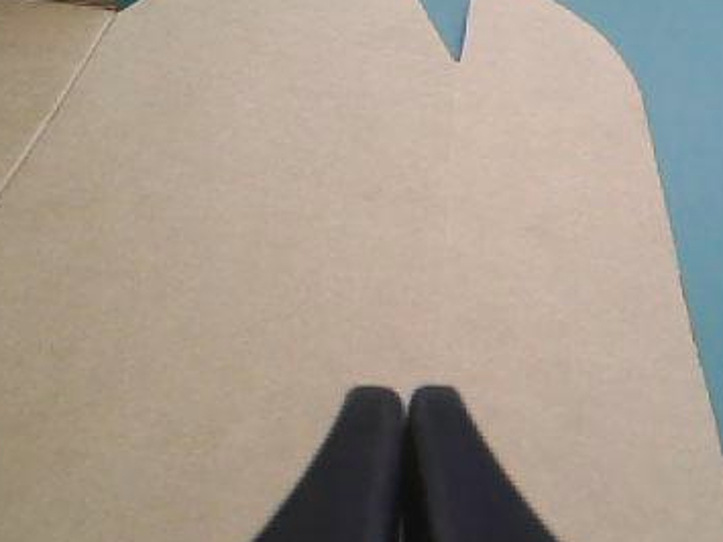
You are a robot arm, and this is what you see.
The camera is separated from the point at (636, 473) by 345 mm.
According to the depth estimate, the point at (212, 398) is 347 mm from the camera.
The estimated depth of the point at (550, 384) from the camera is 370 mm.
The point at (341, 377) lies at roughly 360 mm from the camera.
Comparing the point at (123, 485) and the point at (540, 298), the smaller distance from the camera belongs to the point at (123, 485).
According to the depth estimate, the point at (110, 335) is 363 mm from the camera.
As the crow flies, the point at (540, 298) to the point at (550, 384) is 45 mm.
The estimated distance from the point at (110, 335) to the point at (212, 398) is 46 mm.
